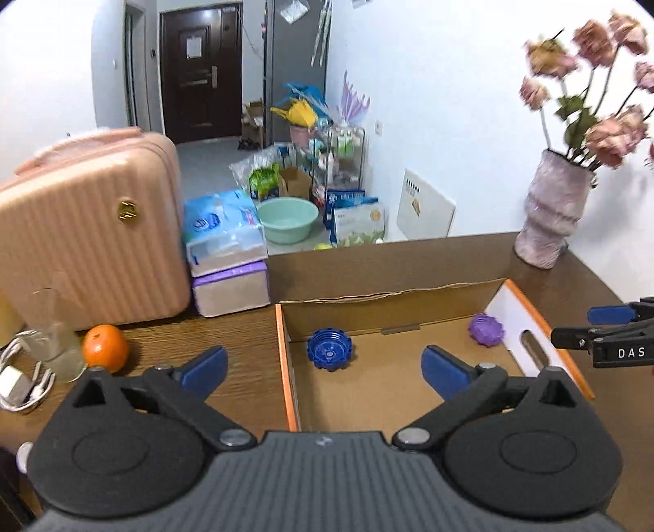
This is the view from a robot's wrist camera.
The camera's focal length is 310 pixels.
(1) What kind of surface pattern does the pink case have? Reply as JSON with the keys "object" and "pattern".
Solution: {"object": "pink case", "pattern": "vertical ridges"}
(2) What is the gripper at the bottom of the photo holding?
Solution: Nothing
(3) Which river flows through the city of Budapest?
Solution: The Danube flows through Budapest.
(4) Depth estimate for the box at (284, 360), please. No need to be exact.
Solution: 27 cm
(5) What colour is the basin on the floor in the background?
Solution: Pale green
